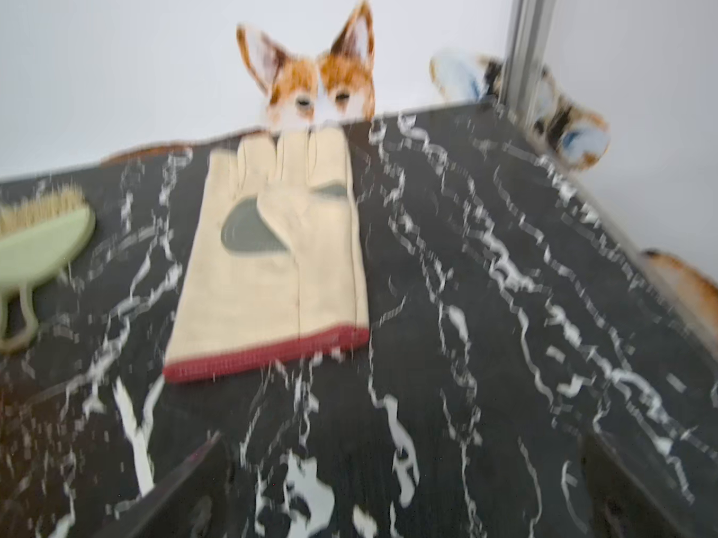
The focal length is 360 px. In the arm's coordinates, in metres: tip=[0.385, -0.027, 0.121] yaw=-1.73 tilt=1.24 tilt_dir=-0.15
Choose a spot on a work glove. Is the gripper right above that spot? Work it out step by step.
Work glove: pixel (273, 269)
Going straight down, the gripper lands at: (421, 531)
Offset right in the image ≈ -0.109 m
Offset up in the image ≈ 0.150 m
Image right, in the arm's axes = (cos(yaw), sin(yaw)) = (cos(-1.73), sin(-1.73)) = (-0.159, -0.987)
Image up, in the arm's axes = (-sin(yaw), cos(yaw)) = (0.987, -0.159)
Move = offset right × image right + offset up × image up = -0.109 × (-0.159, -0.987) + 0.150 × (0.987, -0.159) = (0.165, 0.084) m
New position = tip + move = (0.385, -0.027) + (0.165, 0.084) = (0.550, 0.057) m
Length of the move = √(0.165² + 0.084²) = 0.185 m
Lined up (within 0.02 m)? 0.185 ≥ 0.02, so no
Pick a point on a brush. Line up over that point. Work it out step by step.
Brush: pixel (9, 264)
Going straight down, the gripper lands at: (421, 531)
Offset right in the image ≈ -0.327 m
Offset up in the image ≈ 0.160 m
Image right, in the arm's axes = (cos(yaw), sin(yaw)) = (cos(-1.73), sin(-1.73)) = (-0.159, -0.987)
Image up, in the arm's axes = (-sin(yaw), cos(yaw)) = (0.987, -0.159)
Move = offset right × image right + offset up × image up = -0.327 × (-0.159, -0.987) + 0.160 × (0.987, -0.159) = (0.210, 0.297) m
New position = tip + move = (0.385, -0.027) + (0.210, 0.297) = (0.595, 0.270) m
Length of the move = √(0.210² + 0.297²) = 0.364 m
Lined up before moving (within 0.02 m)? 0.364 ≥ 0.02, so no
